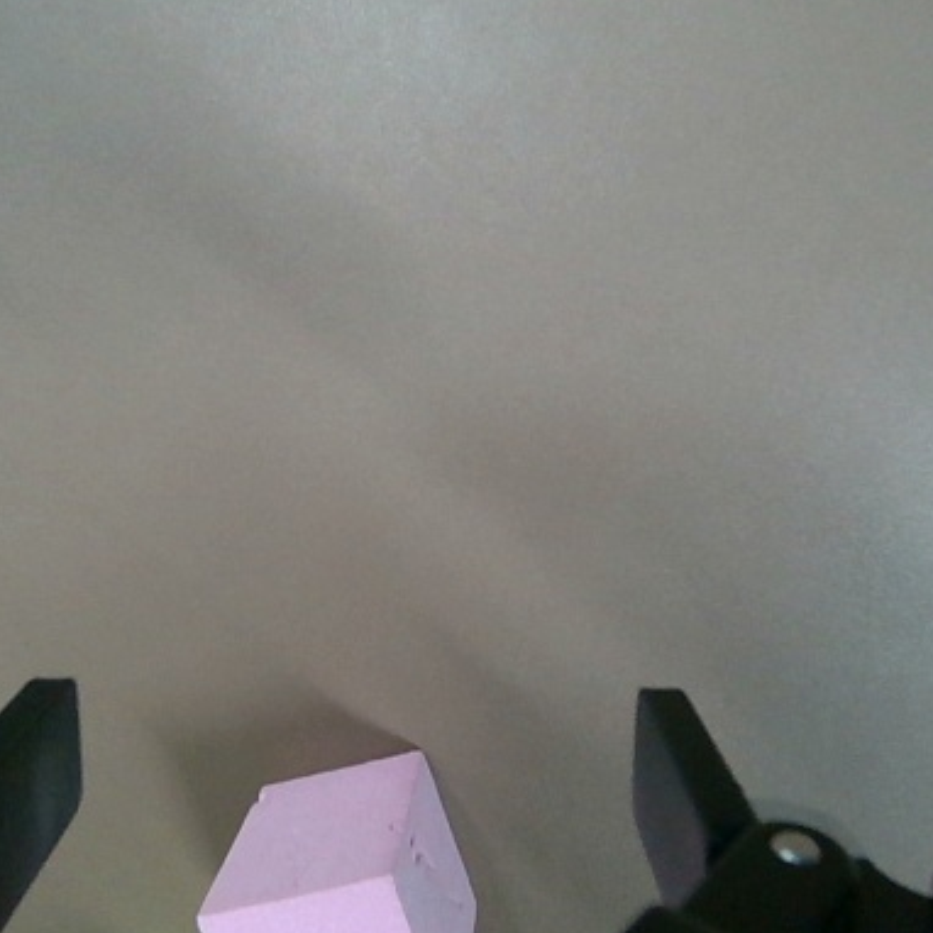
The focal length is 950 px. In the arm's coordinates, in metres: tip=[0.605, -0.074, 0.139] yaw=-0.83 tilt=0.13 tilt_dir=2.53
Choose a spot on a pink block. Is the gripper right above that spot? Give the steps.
Pink block: at (343, 868)
Going straight down, the gripper lands at: (444, 518)
Error right in the picture ≈ -0.024 m
Error up in the picture ≈ -0.089 m
Picture right, in the arm's axes = (cos(yaw), sin(yaw)) = (cos(-0.83), sin(-0.83)) = (0.675, -0.738)
Picture up, in the arm's axes = (-sin(yaw), cos(yaw)) = (0.738, 0.675)
Move = error right · picture right + error up · picture up = -0.024 · (0.675, -0.738) + (-0.089) · (0.738, 0.675) = (-0.082, -0.042) m
Goal = tip + move = (0.605, -0.074) + (-0.082, -0.042) = (0.523, -0.116) m
Distance to move = √((-0.082)² + (-0.042)²) = 0.092 m
Lined up (within 0.02 m)? 0.092 ≥ 0.02, so no
